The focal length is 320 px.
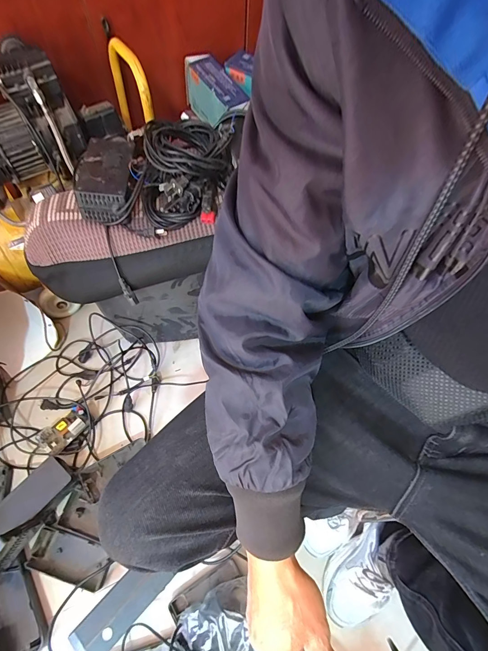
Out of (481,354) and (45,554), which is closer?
(481,354)

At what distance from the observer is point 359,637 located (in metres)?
0.54

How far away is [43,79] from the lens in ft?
2.13

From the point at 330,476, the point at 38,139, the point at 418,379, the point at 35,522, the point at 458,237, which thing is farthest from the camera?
the point at 38,139

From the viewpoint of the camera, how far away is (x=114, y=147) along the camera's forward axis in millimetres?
660

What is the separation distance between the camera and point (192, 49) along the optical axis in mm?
903

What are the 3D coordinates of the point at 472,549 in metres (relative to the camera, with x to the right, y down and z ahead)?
(0.211, 0.211, 0.293)

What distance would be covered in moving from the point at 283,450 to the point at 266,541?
0.09m

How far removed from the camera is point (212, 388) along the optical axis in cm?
29.2

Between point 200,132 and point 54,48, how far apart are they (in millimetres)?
438

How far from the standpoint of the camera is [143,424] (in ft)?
2.51

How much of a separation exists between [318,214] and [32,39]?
0.90 m

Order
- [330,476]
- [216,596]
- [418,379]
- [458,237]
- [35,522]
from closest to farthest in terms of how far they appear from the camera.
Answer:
[458,237], [418,379], [330,476], [216,596], [35,522]

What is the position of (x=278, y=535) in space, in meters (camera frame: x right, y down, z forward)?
(0.031, 0.200, 0.281)

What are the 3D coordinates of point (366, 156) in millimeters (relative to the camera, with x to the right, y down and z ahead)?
(59, -82, 181)

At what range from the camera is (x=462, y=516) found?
0.994ft

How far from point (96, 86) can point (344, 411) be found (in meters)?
1.02

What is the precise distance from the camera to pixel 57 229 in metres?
0.61

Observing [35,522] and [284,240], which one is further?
[35,522]

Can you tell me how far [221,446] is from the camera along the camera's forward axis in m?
0.29

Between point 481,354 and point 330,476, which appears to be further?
point 330,476

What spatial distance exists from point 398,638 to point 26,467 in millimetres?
863

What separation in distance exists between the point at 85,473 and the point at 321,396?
585 mm
